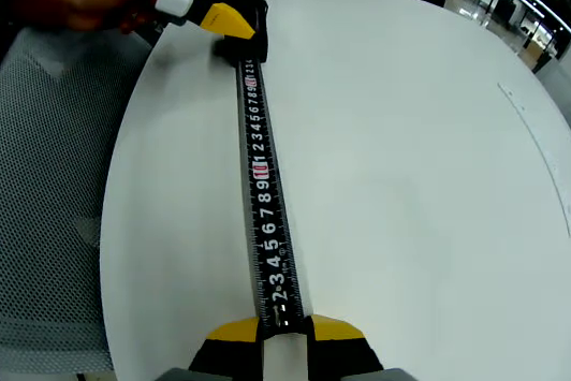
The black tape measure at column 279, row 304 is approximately 2.2 centimetres in width.
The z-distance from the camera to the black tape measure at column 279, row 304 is 11.2 centimetres.
